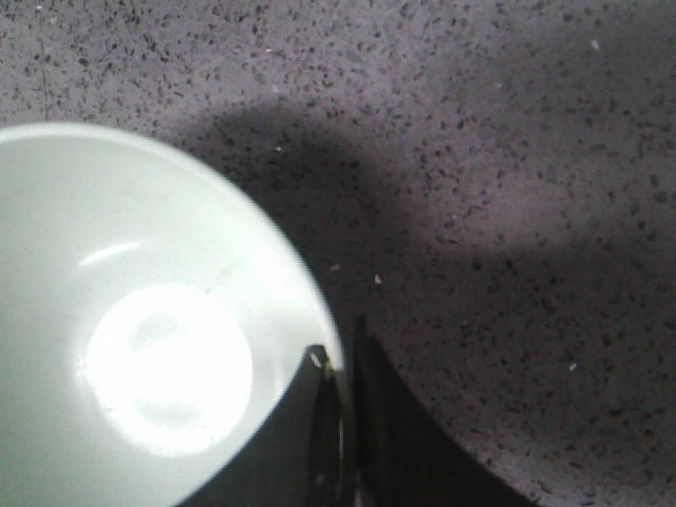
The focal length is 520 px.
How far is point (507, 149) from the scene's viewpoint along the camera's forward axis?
5.96 inches

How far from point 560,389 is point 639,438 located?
23 mm

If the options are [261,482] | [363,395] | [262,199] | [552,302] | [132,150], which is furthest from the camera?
[262,199]

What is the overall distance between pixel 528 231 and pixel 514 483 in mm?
71

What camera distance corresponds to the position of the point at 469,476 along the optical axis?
0.218 feet

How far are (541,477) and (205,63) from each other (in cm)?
16.8

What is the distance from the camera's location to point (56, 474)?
152mm

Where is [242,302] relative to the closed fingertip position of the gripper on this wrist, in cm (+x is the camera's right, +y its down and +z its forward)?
(-3.0, -1.4, 3.4)

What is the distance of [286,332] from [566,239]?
0.082 meters

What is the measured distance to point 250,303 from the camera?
148 millimetres

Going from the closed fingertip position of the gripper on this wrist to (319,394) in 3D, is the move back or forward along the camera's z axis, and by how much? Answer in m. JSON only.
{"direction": "back", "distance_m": 0.025}

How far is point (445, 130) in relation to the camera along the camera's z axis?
15.7 centimetres

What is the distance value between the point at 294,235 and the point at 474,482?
0.114 meters

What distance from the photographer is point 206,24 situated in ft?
0.598

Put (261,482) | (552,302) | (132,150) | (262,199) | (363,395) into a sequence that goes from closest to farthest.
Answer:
1. (261,482)
2. (363,395)
3. (132,150)
4. (552,302)
5. (262,199)

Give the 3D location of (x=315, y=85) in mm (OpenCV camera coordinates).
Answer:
(-6, -51, 170)

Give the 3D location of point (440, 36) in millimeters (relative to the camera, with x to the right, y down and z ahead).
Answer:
(32, -62, 158)

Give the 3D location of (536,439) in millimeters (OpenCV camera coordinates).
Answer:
(57, 56, 147)

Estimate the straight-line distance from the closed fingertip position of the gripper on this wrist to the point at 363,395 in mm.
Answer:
23

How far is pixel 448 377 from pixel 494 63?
0.306ft

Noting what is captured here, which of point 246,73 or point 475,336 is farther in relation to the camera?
point 246,73

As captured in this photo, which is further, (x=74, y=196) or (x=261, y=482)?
(x=74, y=196)

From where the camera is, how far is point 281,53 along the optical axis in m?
0.173

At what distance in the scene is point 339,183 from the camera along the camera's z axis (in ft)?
0.546

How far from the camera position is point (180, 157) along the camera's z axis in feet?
0.381

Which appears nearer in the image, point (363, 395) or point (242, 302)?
point (363, 395)

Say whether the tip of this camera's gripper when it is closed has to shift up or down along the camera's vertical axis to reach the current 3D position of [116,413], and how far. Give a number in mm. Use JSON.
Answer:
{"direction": "down", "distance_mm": 21}
